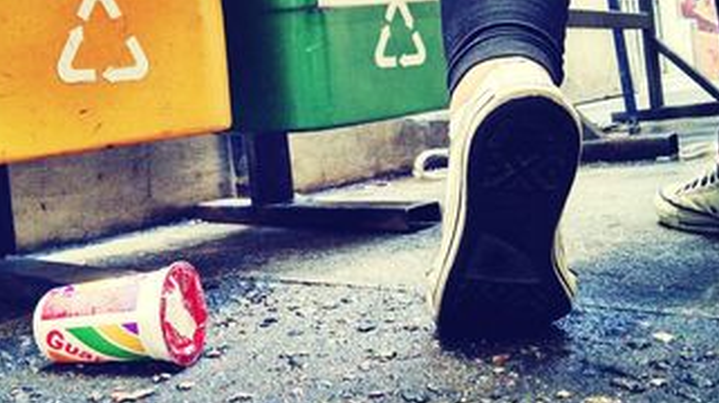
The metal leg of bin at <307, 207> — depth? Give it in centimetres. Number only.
179.5
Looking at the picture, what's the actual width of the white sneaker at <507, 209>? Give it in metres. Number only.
0.098
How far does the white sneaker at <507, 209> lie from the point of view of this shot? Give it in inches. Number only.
39.0
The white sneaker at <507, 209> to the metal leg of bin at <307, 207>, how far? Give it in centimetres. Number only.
81.8
